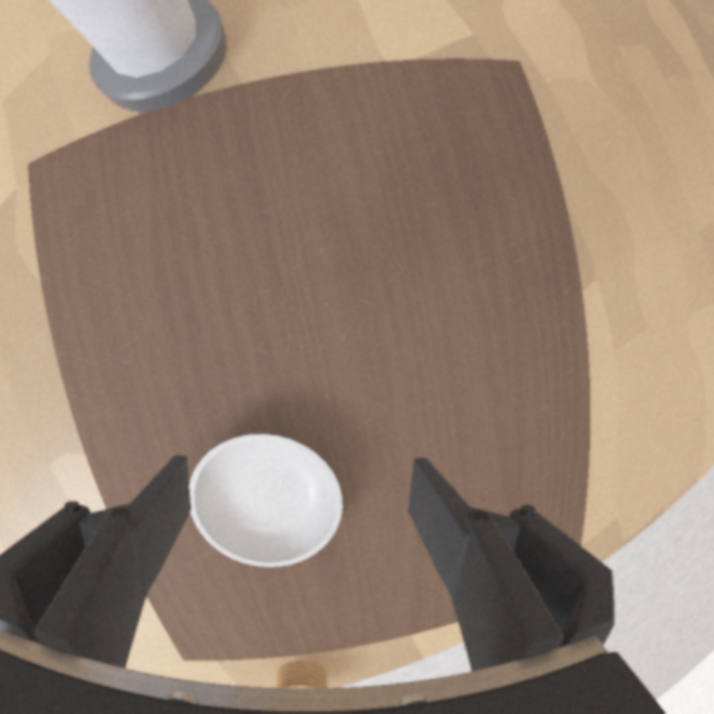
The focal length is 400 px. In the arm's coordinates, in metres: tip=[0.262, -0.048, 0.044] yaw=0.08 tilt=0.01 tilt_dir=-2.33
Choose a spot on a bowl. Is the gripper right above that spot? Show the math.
Bowl: at (265, 500)
Going straight down, the gripper lands at: (302, 417)
Gap right in the image ~ -0.021 m
Gap up in the image ~ -0.053 m
Image right, in the arm's axes = (cos(yaw), sin(yaw)) = (cos(0.08), sin(0.08)) = (0.997, 0.080)
Image up, in the arm's axes = (-sin(yaw), cos(yaw)) = (-0.080, 0.997)
Move = gap right * image right + gap up * image up = -0.021 * (0.997, 0.080) + (-0.053) * (-0.080, 0.997) = (-0.017, -0.055) m
Target = tip + move = (0.262, -0.048) + (-0.017, -0.055) = (0.245, -0.103) m
Distance to move = sqrt((-0.017)**2 + (-0.055)**2) = 0.058 m
Lined up (within 0.02 m)? 0.058 >= 0.02, so no
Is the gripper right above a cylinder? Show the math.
Cylinder: at (301, 676)
Going straight down, the gripper lands at: (302, 417)
Gap right in the image ~ 0.002 m
Gap up in the image ~ -0.219 m
Image right, in the arm's axes = (cos(yaw), sin(yaw)) = (cos(0.08), sin(0.08)) = (0.997, 0.080)
Image up, in the arm's axes = (-sin(yaw), cos(yaw)) = (-0.080, 0.997)
Move = gap right * image right + gap up * image up = 0.002 * (0.997, 0.080) + (-0.219) * (-0.080, 0.997) = (0.020, -0.218) m
Target = tip + move = (0.262, -0.048) + (0.020, -0.218) = (0.282, -0.266) m
Distance to move = sqrt(0.020**2 + (-0.218)**2) = 0.219 m
Lined up (within 0.02 m)? 0.219 >= 0.02, so no
